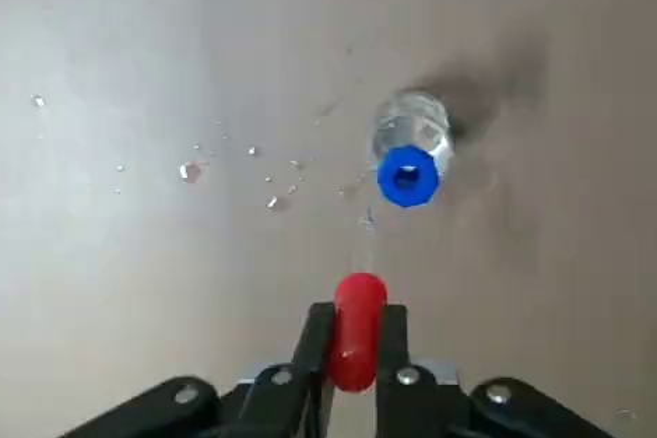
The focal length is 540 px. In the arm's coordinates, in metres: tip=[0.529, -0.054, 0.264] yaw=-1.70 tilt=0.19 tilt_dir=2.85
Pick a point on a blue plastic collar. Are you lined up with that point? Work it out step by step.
Blue plastic collar: at (413, 151)
Going straight down, the gripper lands at: (384, 150)
Gap right in the image ≈ 0.016 m
Gap up in the image ≈ 0.000 m
Image right, in the arm's axes = (cos(yaw), sin(yaw)) = (cos(-1.70), sin(-1.70)) = (-0.129, -0.992)
Image up, in the arm's axes = (-sin(yaw), cos(yaw)) = (0.992, -0.129)
Move = gap right × image right + gap up × image up = 0.016 × (-0.129, -0.992) + 0.000 × (0.992, -0.129) = (-0.002, -0.016) m
Target = tip + move = (0.529, -0.054) + (-0.002, -0.016) = (0.527, -0.070) m
Length of the move = √((-0.002)² + (-0.016)²) = 0.016 m
Lined up (within 0.02 m)? 0.016 < 0.02, so yes
